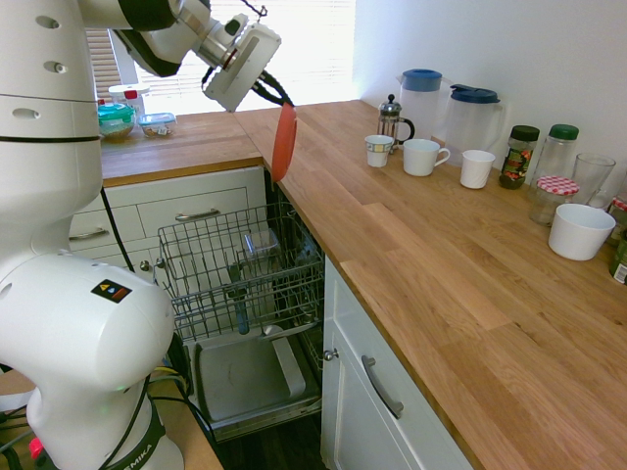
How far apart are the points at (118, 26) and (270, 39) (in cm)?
48.2
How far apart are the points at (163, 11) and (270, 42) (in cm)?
48.8
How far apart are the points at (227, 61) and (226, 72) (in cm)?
3.1
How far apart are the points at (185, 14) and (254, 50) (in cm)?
16.4
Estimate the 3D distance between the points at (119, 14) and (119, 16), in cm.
0.3
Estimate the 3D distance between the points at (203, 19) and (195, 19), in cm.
1.8
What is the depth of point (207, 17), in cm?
73.2
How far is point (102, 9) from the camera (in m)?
0.358
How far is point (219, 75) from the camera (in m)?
0.851
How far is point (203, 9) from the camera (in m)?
0.712
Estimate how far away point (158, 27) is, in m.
0.390
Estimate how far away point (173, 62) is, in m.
0.730
